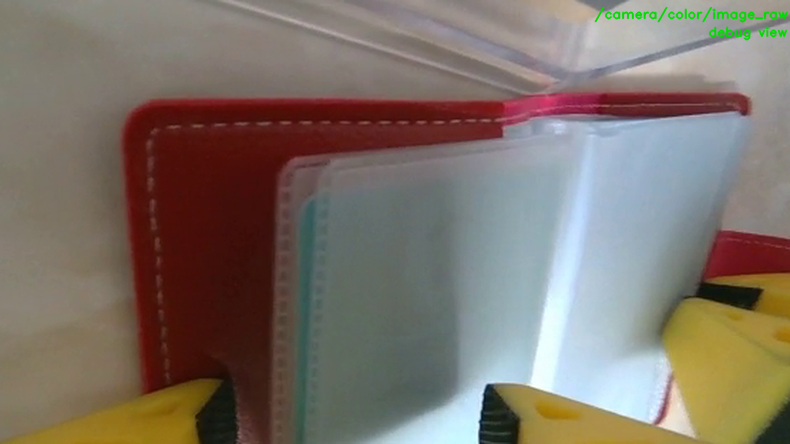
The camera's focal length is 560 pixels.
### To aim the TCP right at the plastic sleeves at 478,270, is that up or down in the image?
Up

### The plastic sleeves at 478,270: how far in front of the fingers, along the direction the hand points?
About 0.020 m

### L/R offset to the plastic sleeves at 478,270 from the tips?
0.022 m to the right

